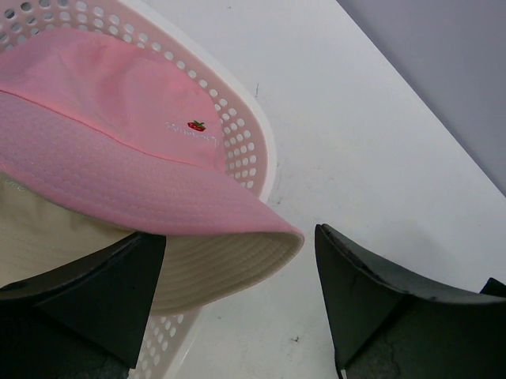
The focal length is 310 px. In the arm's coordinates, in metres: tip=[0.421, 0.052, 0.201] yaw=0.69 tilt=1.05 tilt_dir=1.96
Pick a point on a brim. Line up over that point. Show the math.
Brim: pixel (227, 241)
Spot straight below the gripper: (240, 228)
Offset right in the picture ~ 0.009 m (measured in the arm's xy plane; from this camera angle, the point appears left of the landing spot)
Offset up in the picture ~ -0.008 m
Picture right, in the arm's axes = (cos(yaw), sin(yaw)) = (cos(0.69), sin(0.69)) = (0.771, 0.637)
Picture up, in the arm's axes = (-sin(yaw), cos(yaw)) = (-0.637, 0.771)
Move = offset right * picture right + offset up * picture up = 0.009 * (0.771, 0.637) + (-0.008) * (-0.637, 0.771) = (0.012, 0.000) m
Goal = tip + move = (0.421, 0.052) + (0.012, 0.000) = (0.433, 0.052) m
Distance to move = sqrt(0.012**2 + 0.000**2) = 0.012 m
Already lined up (within 0.02 m)? 0.012 < 0.02, so yes
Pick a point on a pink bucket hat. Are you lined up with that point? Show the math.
Pink bucket hat: pixel (104, 100)
Spot straight below the gripper: (240, 228)
Offset right in the picture ~ -0.062 m
Offset up in the picture ~ 0.091 m
Picture right, in the arm's axes = (cos(yaw), sin(yaw)) = (cos(0.69), sin(0.69)) = (0.771, 0.637)
Picture up, in the arm's axes = (-sin(yaw), cos(yaw)) = (-0.637, 0.771)
Move = offset right * picture right + offset up * picture up = -0.062 * (0.771, 0.637) + 0.091 * (-0.637, 0.771) = (-0.106, 0.031) m
Goal = tip + move = (0.421, 0.052) + (-0.106, 0.031) = (0.315, 0.083) m
Distance to move = sqrt((-0.106)**2 + 0.031**2) = 0.110 m
Lined up (within 0.02 m)? 0.110 >= 0.02, so no
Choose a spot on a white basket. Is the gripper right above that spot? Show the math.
White basket: pixel (129, 20)
Spot straight below the gripper: (240, 228)
Offset right in the picture ~ -0.049 m
Offset up in the picture ~ 0.158 m
Picture right, in the arm's axes = (cos(yaw), sin(yaw)) = (cos(0.69), sin(0.69)) = (0.771, 0.637)
Picture up, in the arm's axes = (-sin(yaw), cos(yaw)) = (-0.637, 0.771)
Move = offset right * picture right + offset up * picture up = -0.049 * (0.771, 0.637) + 0.158 * (-0.637, 0.771) = (-0.138, 0.091) m
Goal = tip + move = (0.421, 0.052) + (-0.138, 0.091) = (0.283, 0.143) m
Distance to move = sqrt((-0.138)**2 + 0.091**2) = 0.165 m
Lined up (within 0.02 m)? 0.165 >= 0.02, so no
